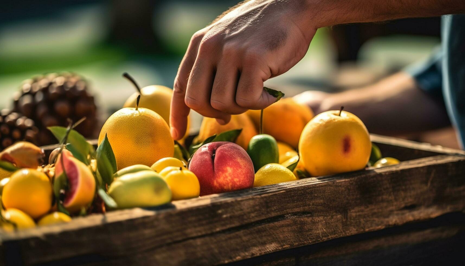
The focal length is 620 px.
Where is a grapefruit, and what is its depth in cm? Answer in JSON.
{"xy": [334, 144], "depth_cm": 70.9}
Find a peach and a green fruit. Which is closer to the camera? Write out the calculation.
Peach: at (222, 167), depth ≈ 65.3 cm
Green fruit: at (140, 190), depth ≈ 59.2 cm
Comparison: 59.2 < 65.3
Closer: green fruit
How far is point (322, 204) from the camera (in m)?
0.674
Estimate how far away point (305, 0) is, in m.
0.735
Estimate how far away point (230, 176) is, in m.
0.652
